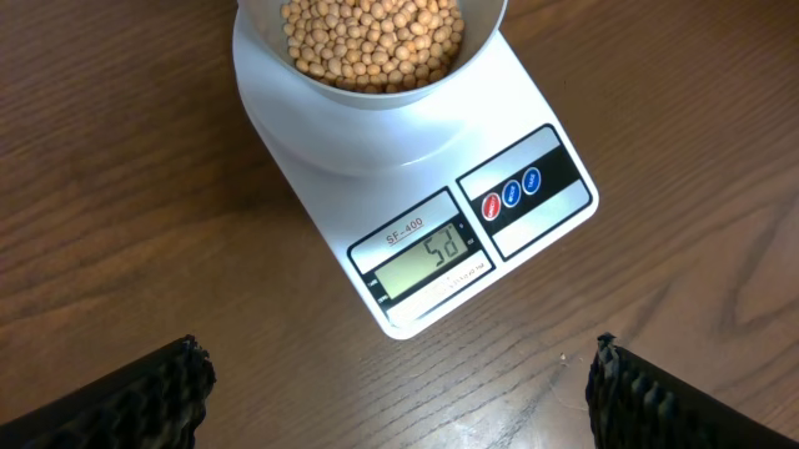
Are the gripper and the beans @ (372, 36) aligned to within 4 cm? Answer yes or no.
no
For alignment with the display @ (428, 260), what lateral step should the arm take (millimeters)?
15 mm right
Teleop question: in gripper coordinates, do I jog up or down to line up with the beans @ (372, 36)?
up
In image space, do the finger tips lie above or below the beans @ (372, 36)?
below
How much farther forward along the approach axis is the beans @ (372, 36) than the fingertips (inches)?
5.8 in
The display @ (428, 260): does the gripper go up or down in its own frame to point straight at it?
down
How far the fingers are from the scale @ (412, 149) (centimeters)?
14.1 cm
